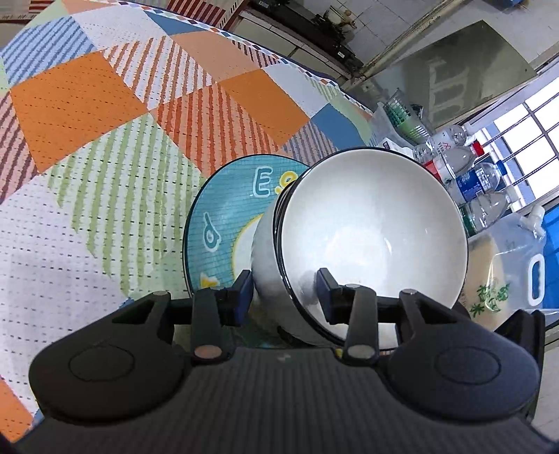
Input: Who's farther from the camera here, the spot at pixel (375, 267) or the spot at pixel (265, 84)?
Output: The spot at pixel (265, 84)
Input: The spot at pixel (307, 133) — depth? Report lengths in millimetres.
Output: 381 millimeters
Input: Checking: how far is the spot at pixel (352, 232) from my camera right now? Report lengths in millimetres.
Output: 170 millimeters
Input: depth of the spot at pixel (84, 320)
Report lengths in millimetres.
Output: 122 millimeters
Input: distance from camera to the spot at pixel (131, 77)? Report lengths in millimetres.
Output: 223 millimeters
Input: How far away does the spot at pixel (498, 201) sit from the point where this was shot? Report lengths in millimetres.
Output: 355 millimeters
